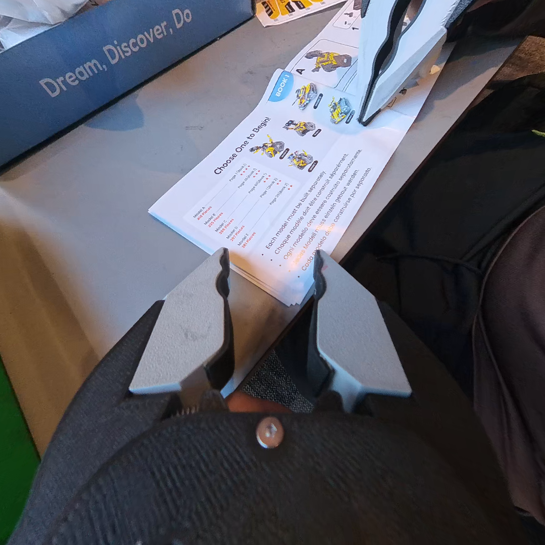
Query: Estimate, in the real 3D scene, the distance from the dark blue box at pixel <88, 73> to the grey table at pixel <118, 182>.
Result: About 10.1 cm
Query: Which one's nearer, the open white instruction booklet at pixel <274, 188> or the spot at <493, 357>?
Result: The open white instruction booklet at pixel <274, 188>
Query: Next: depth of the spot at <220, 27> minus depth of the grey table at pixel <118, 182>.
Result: About 5.8 cm
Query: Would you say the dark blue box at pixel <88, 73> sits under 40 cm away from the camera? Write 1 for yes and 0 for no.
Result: 1
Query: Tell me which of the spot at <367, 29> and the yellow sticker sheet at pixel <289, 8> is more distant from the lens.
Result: The yellow sticker sheet at pixel <289, 8>
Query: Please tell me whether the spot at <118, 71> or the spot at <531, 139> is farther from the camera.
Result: The spot at <531, 139>
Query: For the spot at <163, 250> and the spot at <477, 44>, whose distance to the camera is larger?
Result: The spot at <477, 44>
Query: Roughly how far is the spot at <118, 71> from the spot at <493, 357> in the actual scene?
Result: About 42.8 cm
